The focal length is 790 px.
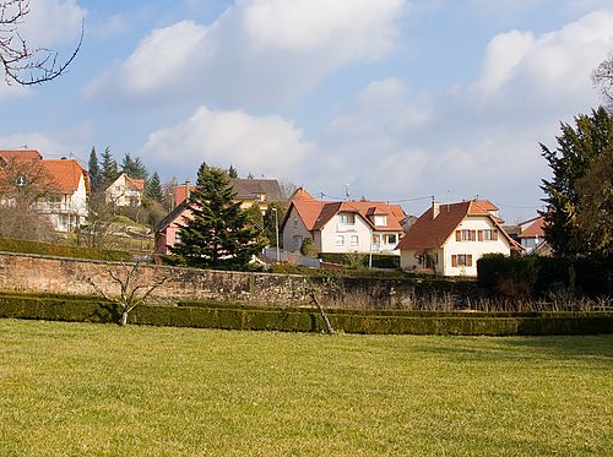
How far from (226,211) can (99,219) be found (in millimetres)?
10819

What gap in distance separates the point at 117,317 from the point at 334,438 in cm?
1697

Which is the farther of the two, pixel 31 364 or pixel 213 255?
pixel 213 255

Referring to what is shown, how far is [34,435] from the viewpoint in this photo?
7716mm

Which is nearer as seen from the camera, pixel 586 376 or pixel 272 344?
pixel 586 376

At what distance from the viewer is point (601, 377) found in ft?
45.2

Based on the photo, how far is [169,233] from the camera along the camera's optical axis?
67.9 metres

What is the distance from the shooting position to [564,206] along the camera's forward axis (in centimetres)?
3561

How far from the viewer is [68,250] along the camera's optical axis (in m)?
37.8

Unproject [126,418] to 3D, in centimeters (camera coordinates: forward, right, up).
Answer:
(887, -193, -204)

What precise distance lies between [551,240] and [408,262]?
2618 cm

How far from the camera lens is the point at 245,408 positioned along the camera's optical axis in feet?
32.2

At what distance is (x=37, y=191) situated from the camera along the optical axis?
159 feet

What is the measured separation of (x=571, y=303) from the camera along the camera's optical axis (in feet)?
104

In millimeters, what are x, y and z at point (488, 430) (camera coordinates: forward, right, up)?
(8697, 2000, -2208)

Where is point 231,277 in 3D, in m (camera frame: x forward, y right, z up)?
(32.03, -2.99, -1.93)

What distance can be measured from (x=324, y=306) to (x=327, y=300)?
2793 millimetres

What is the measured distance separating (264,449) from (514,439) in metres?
2.68

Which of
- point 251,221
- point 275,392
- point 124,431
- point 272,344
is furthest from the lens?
point 251,221

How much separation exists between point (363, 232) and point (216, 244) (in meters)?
27.7

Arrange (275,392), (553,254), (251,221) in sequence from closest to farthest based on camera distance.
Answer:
(275,392) → (553,254) → (251,221)

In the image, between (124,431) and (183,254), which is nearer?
(124,431)

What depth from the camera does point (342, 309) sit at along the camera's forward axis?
91.3 feet
